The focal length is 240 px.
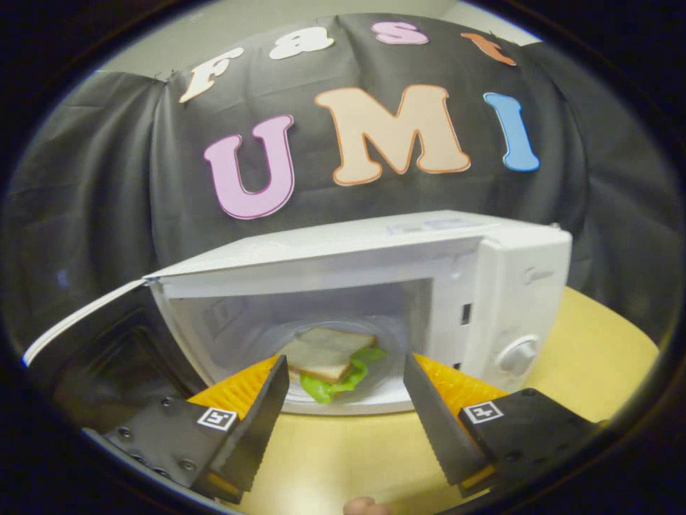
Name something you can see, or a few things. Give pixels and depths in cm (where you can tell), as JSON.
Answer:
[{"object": "sandwich", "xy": [329, 355], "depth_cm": 31.5}, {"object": "open microwave", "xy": [512, 278], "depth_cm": 14.5}, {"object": "wooden table", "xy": [341, 451]}]

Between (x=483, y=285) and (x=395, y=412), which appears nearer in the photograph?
(x=483, y=285)

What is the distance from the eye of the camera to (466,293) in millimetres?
177

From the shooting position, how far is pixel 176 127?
0.514 m

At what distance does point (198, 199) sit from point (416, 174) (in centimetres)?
62.6

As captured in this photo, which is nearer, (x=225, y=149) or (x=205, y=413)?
(x=205, y=413)

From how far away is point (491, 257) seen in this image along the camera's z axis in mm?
152

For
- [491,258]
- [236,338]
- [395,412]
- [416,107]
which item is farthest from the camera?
[416,107]

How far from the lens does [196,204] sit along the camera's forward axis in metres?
0.580

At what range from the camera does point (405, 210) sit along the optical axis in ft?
1.799

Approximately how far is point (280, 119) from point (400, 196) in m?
0.399

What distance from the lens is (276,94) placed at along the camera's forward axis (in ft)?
1.564

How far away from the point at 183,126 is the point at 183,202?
32.3 centimetres

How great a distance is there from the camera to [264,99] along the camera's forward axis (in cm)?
48.3

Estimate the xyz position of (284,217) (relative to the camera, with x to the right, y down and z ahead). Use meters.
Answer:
(-0.150, -0.116, 0.569)

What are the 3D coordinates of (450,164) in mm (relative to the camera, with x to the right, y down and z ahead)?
(279, -276, 504)

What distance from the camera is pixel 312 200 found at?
557 millimetres

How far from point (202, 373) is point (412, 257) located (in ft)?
0.967
